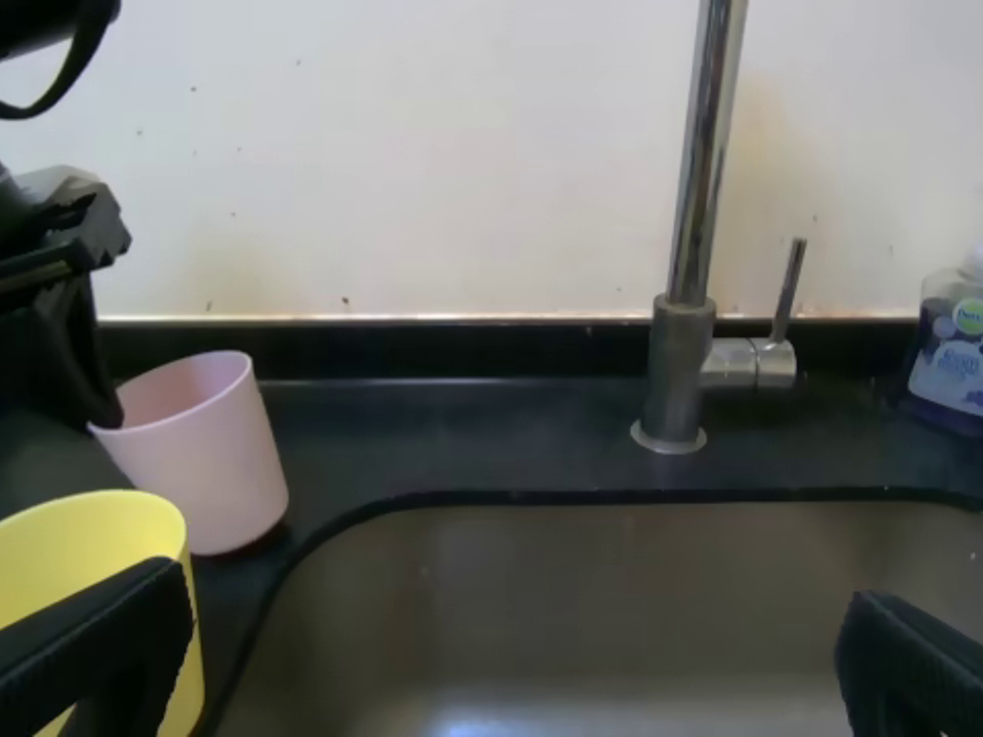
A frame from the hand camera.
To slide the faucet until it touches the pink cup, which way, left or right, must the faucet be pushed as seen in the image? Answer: left
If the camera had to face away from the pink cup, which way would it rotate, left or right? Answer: right
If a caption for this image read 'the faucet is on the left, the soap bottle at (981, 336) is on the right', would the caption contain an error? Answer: no
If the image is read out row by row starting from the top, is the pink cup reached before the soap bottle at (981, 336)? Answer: no
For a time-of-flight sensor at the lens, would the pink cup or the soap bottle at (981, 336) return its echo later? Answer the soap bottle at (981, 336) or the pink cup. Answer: the soap bottle
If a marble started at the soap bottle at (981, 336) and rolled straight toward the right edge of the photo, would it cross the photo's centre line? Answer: no
